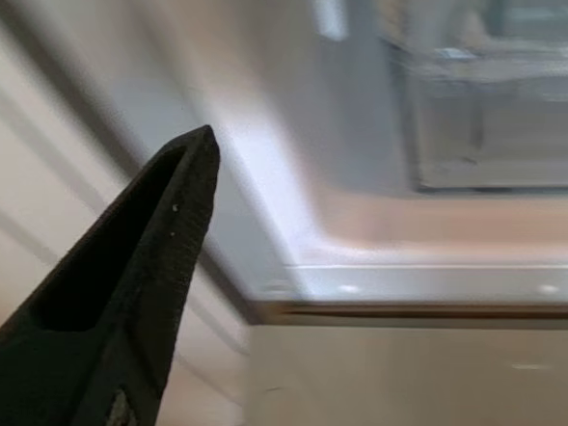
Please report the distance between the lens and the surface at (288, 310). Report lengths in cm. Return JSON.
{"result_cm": 30.4}

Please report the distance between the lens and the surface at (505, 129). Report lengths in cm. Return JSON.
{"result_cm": 24.7}

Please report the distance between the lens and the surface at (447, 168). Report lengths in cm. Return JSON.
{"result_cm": 25.2}

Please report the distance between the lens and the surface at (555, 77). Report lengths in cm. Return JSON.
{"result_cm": 24.0}

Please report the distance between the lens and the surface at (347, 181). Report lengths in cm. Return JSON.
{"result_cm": 23.9}

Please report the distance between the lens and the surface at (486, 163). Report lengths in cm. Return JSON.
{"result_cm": 25.0}

